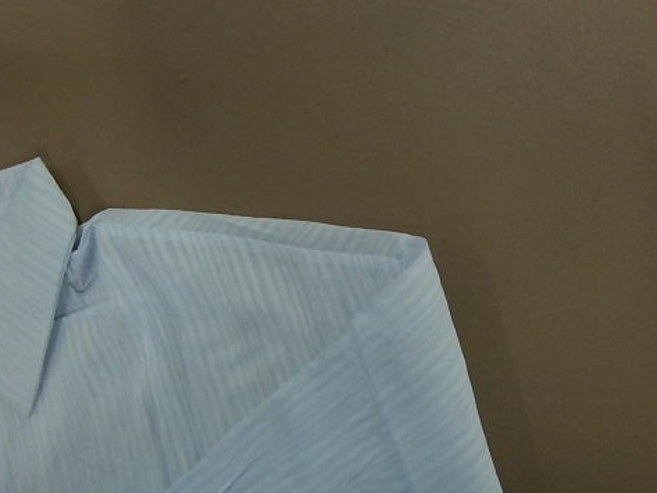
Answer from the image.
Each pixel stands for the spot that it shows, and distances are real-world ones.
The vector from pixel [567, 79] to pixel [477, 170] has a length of 52 millimetres.
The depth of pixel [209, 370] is 302 millimetres.
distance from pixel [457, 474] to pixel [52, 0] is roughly 293 millimetres
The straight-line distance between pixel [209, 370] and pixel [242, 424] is 29 millimetres.
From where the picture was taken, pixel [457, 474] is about 259 millimetres away.
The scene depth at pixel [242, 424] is 297 millimetres.
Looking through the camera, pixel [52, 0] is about 324 millimetres away.
